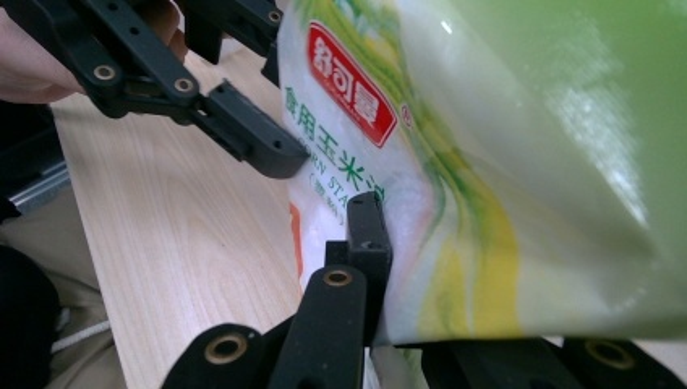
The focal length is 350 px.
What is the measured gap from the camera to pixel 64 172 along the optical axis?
46.21 inches

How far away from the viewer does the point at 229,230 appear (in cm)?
23.0

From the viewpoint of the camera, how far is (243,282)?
211mm

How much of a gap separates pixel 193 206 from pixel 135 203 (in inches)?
1.87

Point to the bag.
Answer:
[486, 162]

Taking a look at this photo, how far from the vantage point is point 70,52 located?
0.375ft

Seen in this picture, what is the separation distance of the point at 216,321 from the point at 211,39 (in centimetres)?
15.3

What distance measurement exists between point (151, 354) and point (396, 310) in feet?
0.609

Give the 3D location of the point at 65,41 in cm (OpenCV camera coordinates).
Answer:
(-9.0, -5.0, 11.3)

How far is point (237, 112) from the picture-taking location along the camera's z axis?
121 millimetres

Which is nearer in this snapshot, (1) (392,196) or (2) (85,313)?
(1) (392,196)

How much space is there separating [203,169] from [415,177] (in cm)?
21.3

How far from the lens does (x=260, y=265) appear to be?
0.707ft

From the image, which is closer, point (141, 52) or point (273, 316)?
point (141, 52)

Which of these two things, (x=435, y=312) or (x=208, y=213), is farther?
(x=208, y=213)

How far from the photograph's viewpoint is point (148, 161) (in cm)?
27.2

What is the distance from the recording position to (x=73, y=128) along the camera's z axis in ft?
0.999

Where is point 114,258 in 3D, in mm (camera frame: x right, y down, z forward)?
(-153, 42, 234)
